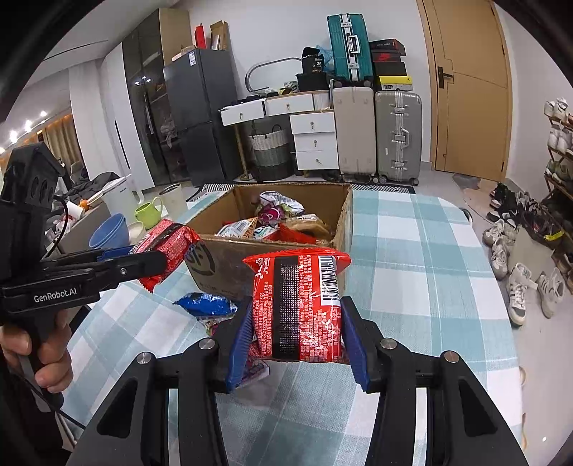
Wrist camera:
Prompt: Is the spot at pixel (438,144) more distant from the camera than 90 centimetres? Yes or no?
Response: Yes

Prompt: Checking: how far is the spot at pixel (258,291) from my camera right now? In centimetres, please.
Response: Around 11.5 centimetres

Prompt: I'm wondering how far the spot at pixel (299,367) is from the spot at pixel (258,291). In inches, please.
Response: Around 6.4 inches

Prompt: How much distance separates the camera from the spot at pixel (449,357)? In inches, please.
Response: Around 2.4 inches

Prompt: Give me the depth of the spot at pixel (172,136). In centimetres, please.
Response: Around 232.1 centimetres

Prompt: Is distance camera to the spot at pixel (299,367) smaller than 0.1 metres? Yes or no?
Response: No

